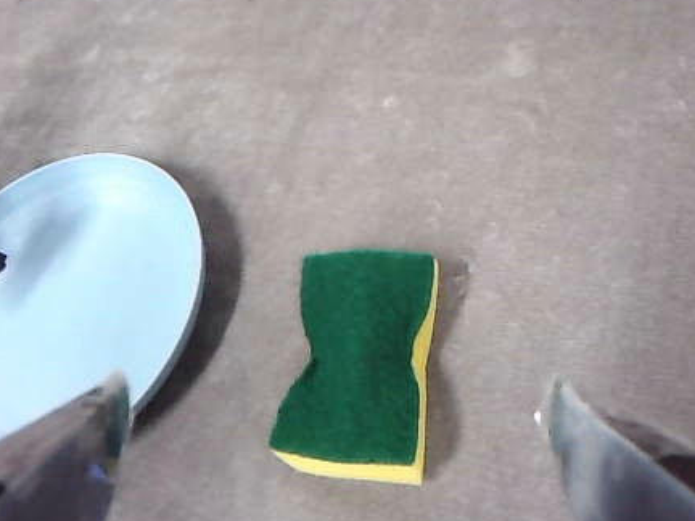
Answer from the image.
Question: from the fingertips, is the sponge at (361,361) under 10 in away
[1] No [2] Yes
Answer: [2]

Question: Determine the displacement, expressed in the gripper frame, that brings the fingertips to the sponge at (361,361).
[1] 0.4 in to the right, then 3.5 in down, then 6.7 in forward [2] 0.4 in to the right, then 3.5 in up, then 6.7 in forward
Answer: [1]

